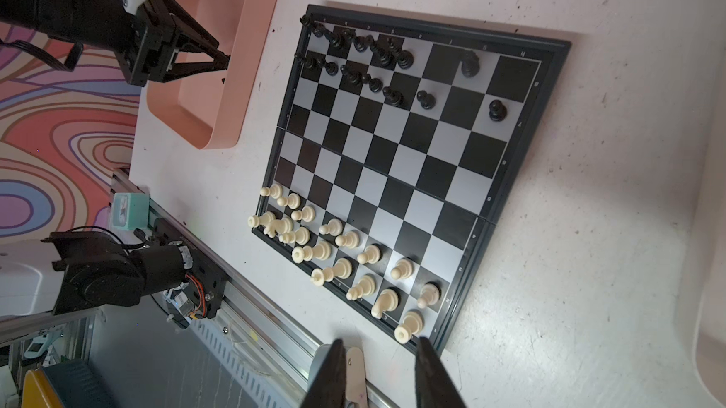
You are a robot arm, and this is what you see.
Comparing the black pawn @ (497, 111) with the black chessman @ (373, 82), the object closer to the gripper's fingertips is the black pawn.
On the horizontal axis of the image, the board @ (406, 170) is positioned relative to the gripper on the right.
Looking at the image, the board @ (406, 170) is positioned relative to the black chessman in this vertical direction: down.
